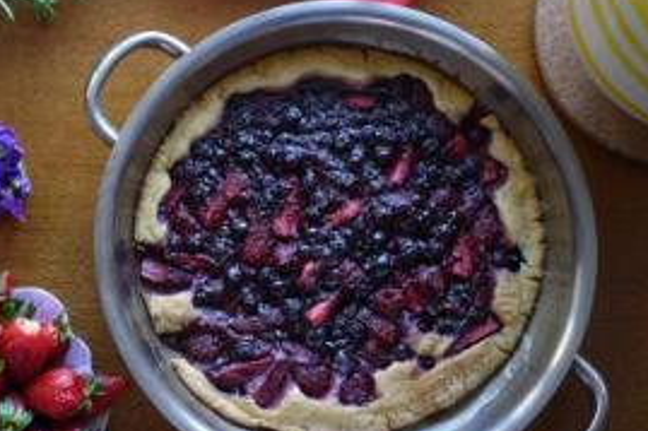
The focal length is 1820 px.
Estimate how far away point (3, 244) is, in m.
1.294
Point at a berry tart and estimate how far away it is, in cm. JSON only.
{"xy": [338, 244], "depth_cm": 126.1}
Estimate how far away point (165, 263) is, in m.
1.273
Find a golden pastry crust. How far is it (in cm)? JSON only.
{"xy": [396, 379], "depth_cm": 125.0}
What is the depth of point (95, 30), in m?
1.301
